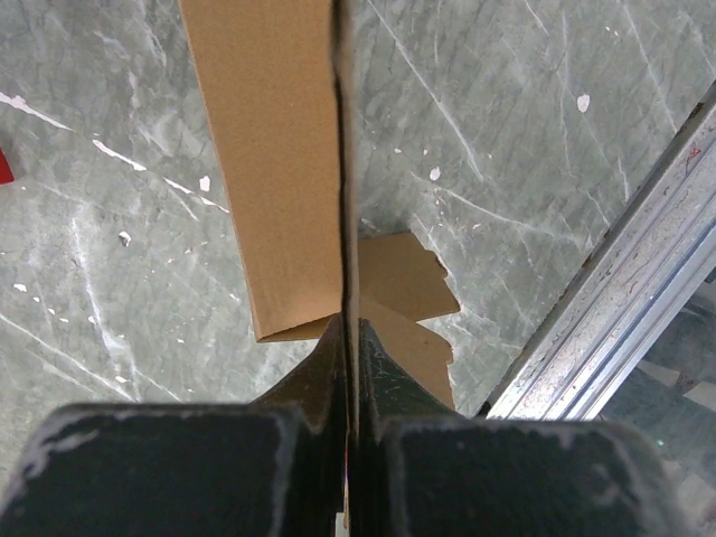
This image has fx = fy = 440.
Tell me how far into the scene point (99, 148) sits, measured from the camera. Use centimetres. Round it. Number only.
25

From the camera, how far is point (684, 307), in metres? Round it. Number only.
0.36

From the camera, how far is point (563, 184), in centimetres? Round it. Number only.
30

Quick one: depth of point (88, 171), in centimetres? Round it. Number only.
25

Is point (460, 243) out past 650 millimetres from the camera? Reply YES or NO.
NO

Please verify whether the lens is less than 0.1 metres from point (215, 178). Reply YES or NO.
NO

